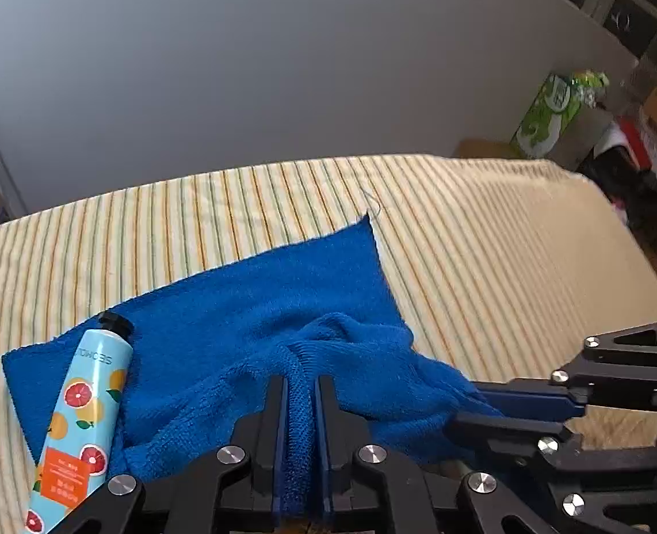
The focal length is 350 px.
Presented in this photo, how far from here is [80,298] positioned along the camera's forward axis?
14.9cm

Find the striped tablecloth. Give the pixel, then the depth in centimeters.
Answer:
[480, 269], 20.9 centimeters

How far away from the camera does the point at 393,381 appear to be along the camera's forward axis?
0.133 m

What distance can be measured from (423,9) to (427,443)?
0.614 metres

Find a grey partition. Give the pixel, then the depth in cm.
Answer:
(250, 56), 46.3 cm

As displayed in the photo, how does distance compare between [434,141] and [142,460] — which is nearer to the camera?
[142,460]

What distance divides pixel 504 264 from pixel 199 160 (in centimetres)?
54.9

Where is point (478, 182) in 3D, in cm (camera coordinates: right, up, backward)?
(11.9, 6.8, -25.8)

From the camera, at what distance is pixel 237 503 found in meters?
0.063

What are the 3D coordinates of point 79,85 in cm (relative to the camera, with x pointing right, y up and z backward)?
(-36.1, 28.2, -37.9)

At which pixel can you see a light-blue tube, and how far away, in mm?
(83, 418), 103 mm

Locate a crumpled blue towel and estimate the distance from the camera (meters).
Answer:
[250, 326], 0.157 meters

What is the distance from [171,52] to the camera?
0.409m

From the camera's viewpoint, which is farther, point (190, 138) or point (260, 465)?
point (190, 138)

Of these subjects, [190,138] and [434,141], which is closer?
[190,138]

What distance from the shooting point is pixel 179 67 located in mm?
434

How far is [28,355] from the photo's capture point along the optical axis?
0.115m

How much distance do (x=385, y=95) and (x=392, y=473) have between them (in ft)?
2.144

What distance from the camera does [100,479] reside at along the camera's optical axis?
0.308 ft

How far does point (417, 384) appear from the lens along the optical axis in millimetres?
138

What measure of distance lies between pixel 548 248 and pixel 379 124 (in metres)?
0.500
